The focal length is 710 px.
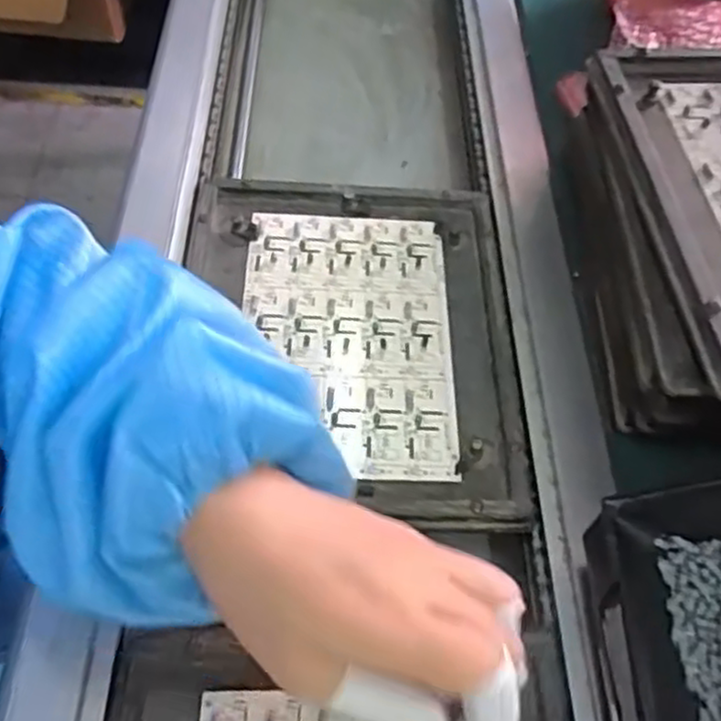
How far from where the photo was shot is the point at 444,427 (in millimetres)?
414

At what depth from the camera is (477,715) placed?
239 mm

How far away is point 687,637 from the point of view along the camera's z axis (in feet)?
1.048

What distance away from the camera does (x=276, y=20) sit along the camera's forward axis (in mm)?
810

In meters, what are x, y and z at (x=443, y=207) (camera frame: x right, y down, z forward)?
(0.060, -0.111, 0.504)

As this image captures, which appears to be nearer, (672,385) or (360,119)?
(672,385)

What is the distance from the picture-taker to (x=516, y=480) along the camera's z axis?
39.0 cm

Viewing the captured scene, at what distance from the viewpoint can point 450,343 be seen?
44.9 centimetres

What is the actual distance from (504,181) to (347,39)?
0.365 m

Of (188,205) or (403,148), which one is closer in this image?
(188,205)

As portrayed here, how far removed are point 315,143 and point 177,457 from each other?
547 millimetres

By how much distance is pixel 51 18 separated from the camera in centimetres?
141.0

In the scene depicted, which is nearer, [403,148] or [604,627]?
[604,627]

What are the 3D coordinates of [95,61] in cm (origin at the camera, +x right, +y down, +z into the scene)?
(-68.3, -78.2, 184.0)

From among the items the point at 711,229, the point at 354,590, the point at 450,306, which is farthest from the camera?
the point at 450,306

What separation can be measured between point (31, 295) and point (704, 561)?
341 mm

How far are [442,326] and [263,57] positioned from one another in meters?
0.477

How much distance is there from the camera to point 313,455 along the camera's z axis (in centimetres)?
29.6

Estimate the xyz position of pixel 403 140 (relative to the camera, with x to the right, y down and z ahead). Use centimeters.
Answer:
(4.5, -22.2, 70.3)

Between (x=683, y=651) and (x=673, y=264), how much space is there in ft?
0.602

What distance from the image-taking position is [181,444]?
26.3 cm

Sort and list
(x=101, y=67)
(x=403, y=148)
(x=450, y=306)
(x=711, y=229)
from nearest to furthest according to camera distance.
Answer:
(x=711, y=229) → (x=450, y=306) → (x=403, y=148) → (x=101, y=67)

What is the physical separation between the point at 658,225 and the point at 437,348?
14.5 cm
